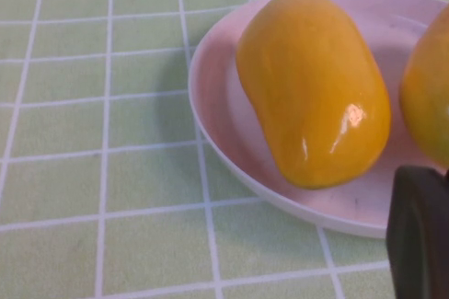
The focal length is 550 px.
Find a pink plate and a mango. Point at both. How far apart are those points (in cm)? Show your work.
Pink plate: at (391, 17), depth ≈ 35.7 cm
Mango: at (310, 74), depth ≈ 23.8 cm
Offset across the image ≈ 8.1 cm
Depth offset = 35.7 - 23.8 = 11.9 cm
Total distance = √(offset across the image² + depth offset²) = √(8.1² + 11.9²) = 14.4 cm
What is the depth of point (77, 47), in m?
0.35
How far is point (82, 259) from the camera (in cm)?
23.8
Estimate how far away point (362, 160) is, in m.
0.23
